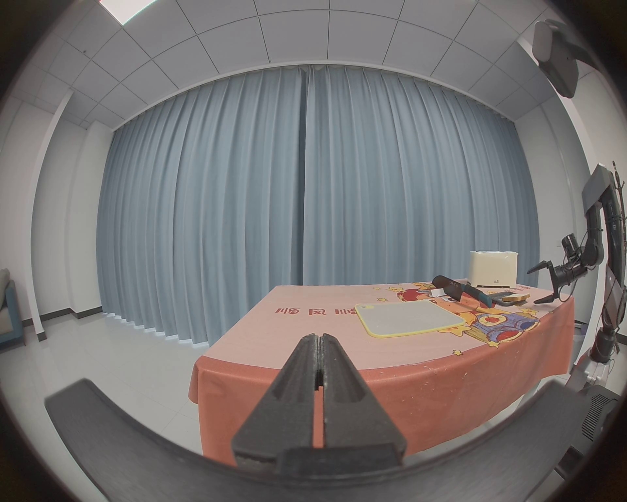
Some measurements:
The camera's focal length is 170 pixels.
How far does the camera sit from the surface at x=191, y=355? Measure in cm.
Roughly 115.4 cm

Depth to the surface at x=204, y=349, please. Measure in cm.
Roughly 127.0 cm

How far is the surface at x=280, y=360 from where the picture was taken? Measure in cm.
Roughly 23.5 cm

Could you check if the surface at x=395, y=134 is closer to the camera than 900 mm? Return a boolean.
False

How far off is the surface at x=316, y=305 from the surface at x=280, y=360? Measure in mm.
Roughly 280 mm

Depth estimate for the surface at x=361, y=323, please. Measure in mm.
Roughly 374 mm

